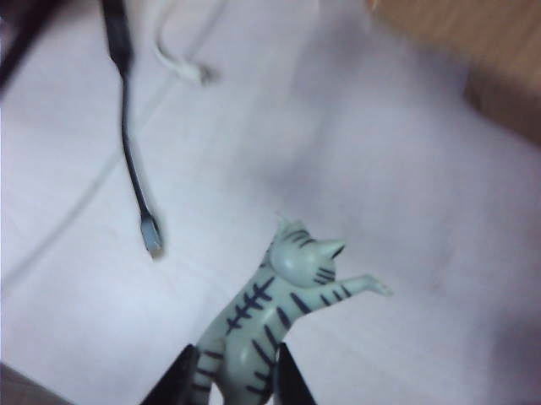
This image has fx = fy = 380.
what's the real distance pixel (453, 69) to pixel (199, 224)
19.7 cm
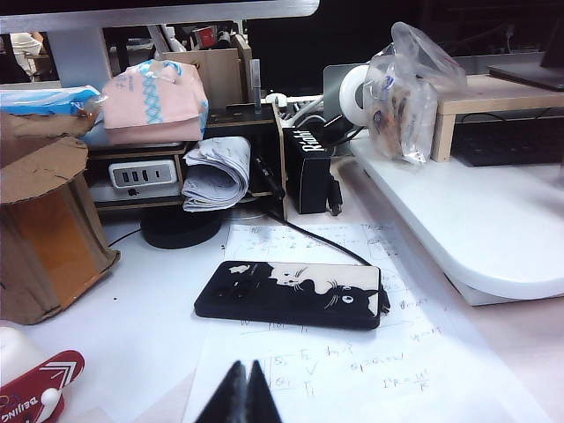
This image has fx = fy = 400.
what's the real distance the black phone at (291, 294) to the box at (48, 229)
22.5 cm
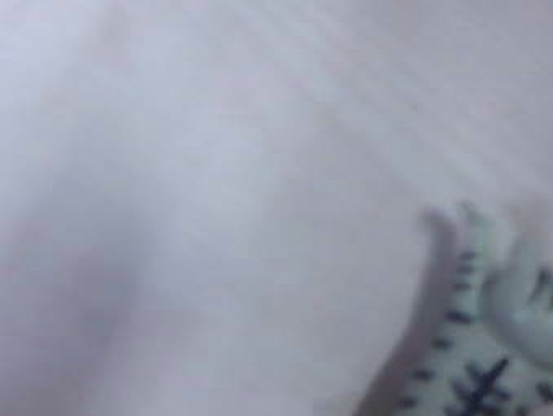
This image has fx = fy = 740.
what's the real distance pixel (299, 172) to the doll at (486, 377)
5.5 cm
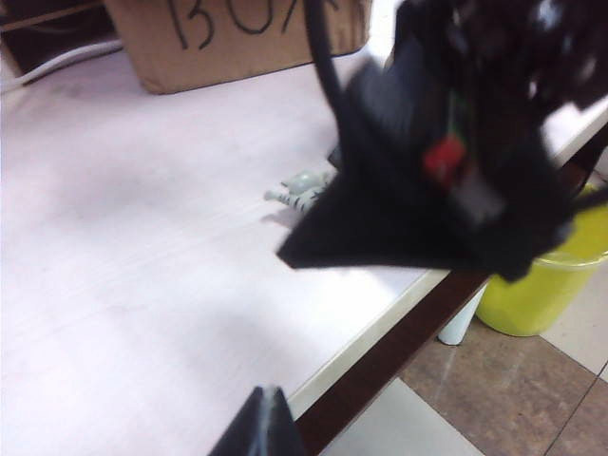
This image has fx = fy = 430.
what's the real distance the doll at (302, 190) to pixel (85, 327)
12.3 cm
